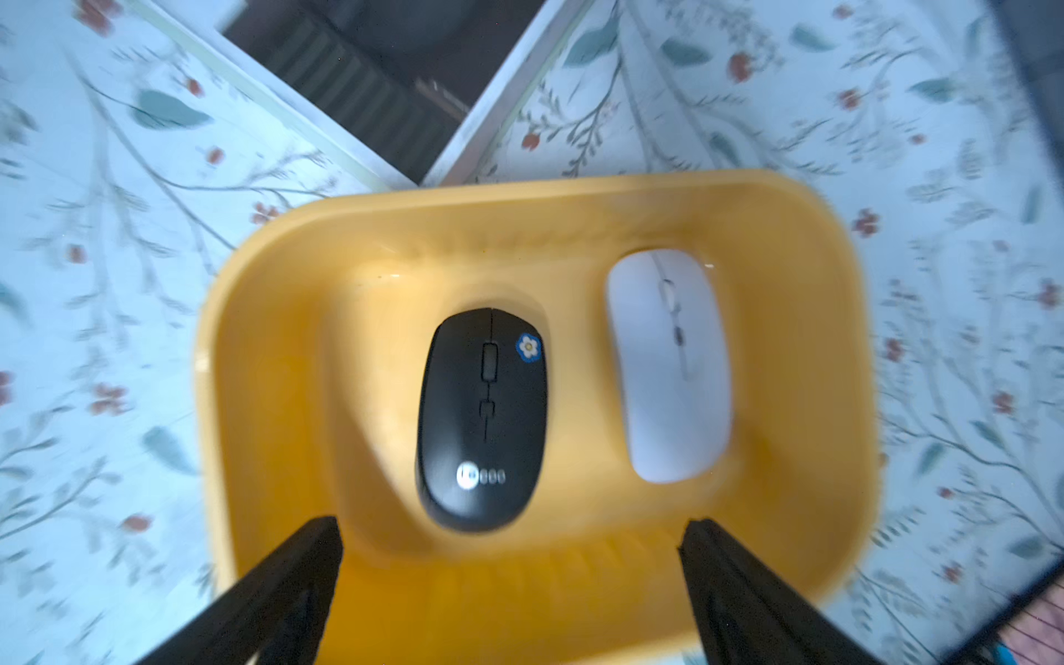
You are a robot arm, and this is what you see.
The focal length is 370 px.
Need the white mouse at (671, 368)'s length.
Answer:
close to 0.113 m
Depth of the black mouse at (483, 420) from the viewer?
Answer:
Close to 0.158 m.
